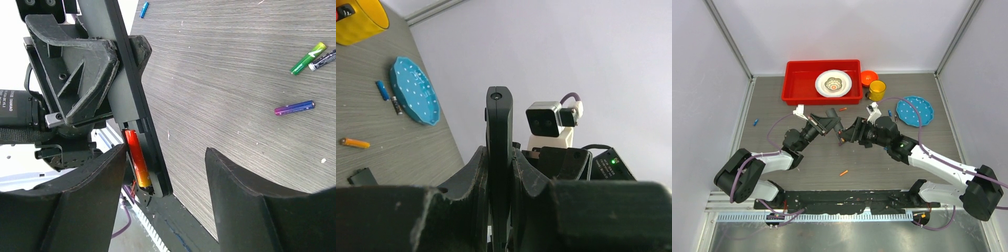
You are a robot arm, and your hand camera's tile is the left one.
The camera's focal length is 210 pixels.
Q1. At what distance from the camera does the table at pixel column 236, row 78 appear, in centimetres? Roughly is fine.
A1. 32 cm

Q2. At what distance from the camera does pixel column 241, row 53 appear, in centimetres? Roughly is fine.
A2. 32 cm

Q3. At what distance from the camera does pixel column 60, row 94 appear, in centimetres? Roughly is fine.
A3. 16 cm

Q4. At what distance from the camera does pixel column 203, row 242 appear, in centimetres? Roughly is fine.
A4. 35 cm

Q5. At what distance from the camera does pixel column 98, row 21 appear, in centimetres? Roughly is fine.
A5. 13 cm

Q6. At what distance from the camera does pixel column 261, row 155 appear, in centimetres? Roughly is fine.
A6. 28 cm

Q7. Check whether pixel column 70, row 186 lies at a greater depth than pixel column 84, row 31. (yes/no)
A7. no

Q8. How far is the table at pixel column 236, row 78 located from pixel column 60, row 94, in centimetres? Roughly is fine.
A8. 26 cm

